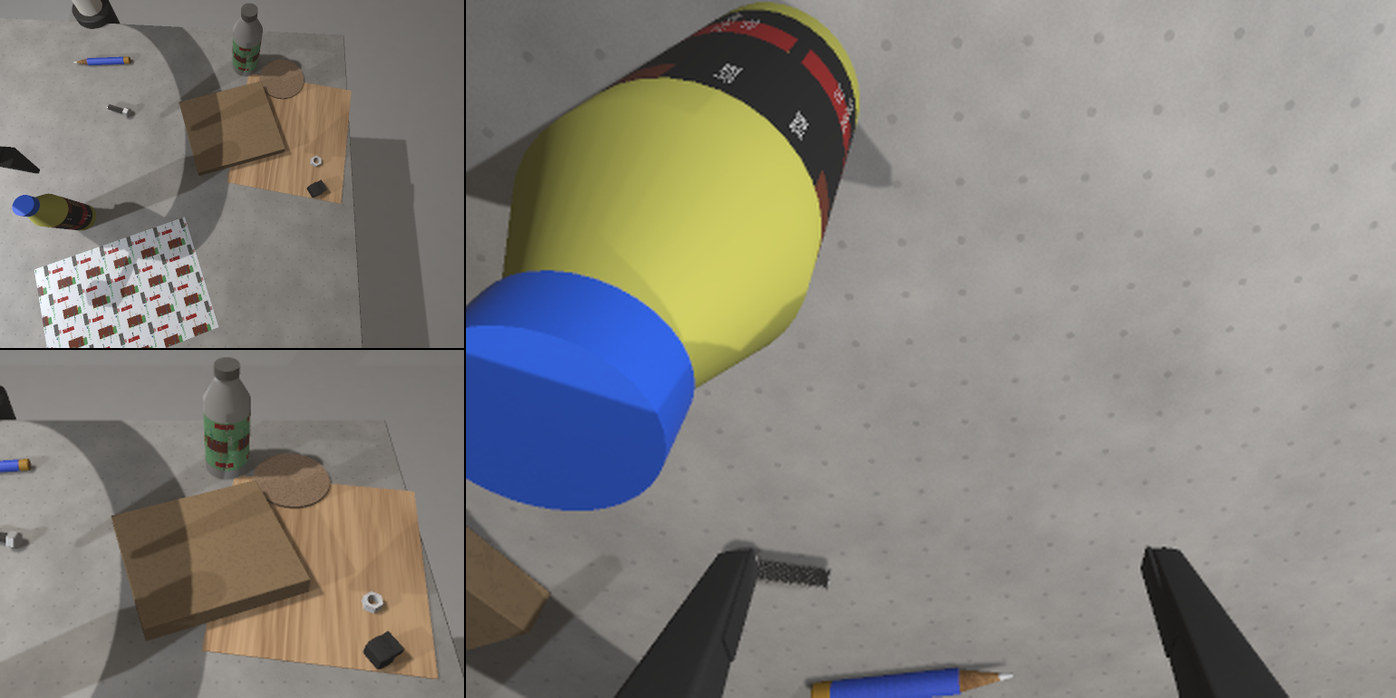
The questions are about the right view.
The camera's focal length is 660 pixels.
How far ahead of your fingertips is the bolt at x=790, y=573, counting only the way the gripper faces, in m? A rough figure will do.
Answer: 0.13 m
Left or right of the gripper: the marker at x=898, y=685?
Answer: left
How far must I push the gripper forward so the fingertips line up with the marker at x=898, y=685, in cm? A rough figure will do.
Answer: 14 cm
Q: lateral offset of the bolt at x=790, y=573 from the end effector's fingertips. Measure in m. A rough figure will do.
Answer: left by 0.08 m
